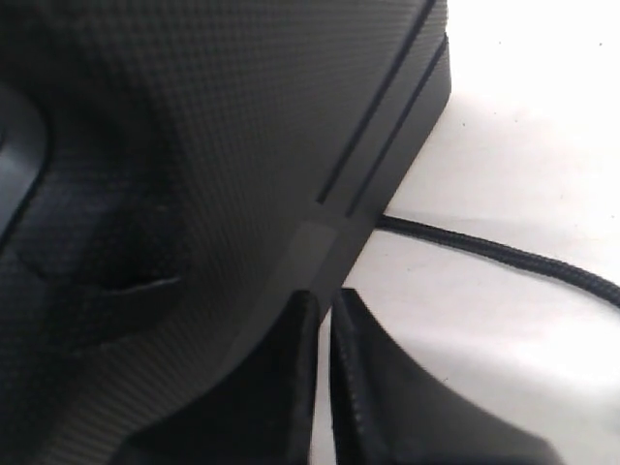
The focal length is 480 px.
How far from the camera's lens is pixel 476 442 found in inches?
2.15

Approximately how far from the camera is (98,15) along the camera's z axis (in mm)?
70

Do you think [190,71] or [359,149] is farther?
[359,149]

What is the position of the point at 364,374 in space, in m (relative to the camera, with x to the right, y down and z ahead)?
(0.009, 0.026, 0.076)

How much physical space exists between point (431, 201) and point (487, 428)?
178 mm

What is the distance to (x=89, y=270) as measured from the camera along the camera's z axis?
0.087m

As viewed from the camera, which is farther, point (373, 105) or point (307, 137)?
point (373, 105)

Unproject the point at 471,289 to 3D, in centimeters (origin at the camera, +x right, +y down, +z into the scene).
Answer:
(7.0, 3.3, 20.7)

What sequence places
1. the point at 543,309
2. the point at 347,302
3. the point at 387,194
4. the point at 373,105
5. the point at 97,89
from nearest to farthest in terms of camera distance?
1. the point at 97,89
2. the point at 347,302
3. the point at 373,105
4. the point at 543,309
5. the point at 387,194

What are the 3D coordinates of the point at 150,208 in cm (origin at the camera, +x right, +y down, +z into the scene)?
(-3.0, -0.1, 9.2)

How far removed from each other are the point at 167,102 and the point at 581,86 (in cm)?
19.3

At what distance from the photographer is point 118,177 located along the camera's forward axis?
0.276 feet

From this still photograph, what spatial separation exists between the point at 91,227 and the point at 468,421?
0.067 m

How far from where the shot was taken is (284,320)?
0.319 feet

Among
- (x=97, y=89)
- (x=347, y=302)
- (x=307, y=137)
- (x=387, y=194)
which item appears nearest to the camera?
(x=97, y=89)

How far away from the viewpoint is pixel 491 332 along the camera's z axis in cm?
19.8

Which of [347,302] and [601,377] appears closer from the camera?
[347,302]

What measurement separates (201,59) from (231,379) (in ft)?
0.184

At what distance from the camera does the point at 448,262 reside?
0.216 meters

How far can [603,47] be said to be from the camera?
20.9 cm

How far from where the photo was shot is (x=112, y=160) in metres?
0.082

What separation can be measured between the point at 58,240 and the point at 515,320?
0.568 ft
